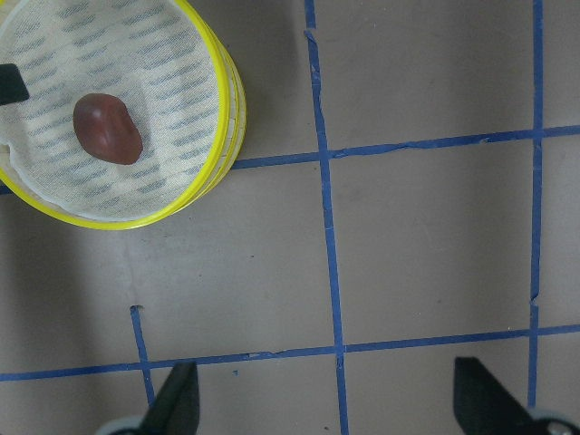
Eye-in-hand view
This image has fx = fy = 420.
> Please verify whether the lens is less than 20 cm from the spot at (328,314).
No.
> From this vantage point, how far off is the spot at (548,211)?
I'd estimate 47.6 cm.
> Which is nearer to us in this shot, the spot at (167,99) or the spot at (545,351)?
The nearer one is the spot at (167,99).
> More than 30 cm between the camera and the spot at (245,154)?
Yes.
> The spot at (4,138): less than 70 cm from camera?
Yes.
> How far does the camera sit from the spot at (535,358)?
That's 51.3 cm.
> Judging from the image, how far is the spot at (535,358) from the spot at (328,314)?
roughly 25.9 cm
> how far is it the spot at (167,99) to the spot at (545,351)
approx 51.6 cm
